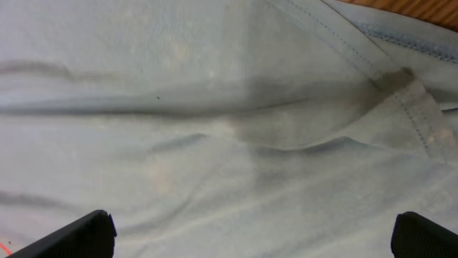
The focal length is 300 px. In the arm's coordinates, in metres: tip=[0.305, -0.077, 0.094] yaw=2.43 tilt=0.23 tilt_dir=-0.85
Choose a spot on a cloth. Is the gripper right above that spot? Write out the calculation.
Cloth: pixel (242, 110)
Spot straight below the gripper: (290, 113)
Gap right in the picture ≈ -0.031 m
Gap up in the picture ≈ -0.003 m
Picture right, in the arm's axes = (cos(yaw), sin(yaw)) = (cos(2.43), sin(2.43)) = (-0.757, 0.653)
Picture up, in the arm's axes = (-sin(yaw), cos(yaw)) = (-0.653, -0.757)
Move = gap right * picture right + gap up * picture up = -0.031 * (-0.757, 0.653) + (-0.003) * (-0.653, -0.757) = (0.025, -0.018) m
Goal = tip + move = (0.305, -0.077) + (0.025, -0.018) = (0.330, -0.095) m
Length of the move = sqrt(0.025^2 + (-0.018)^2) = 0.031 m
Lined up (within 0.02 m)? 0.031 >= 0.02, so no
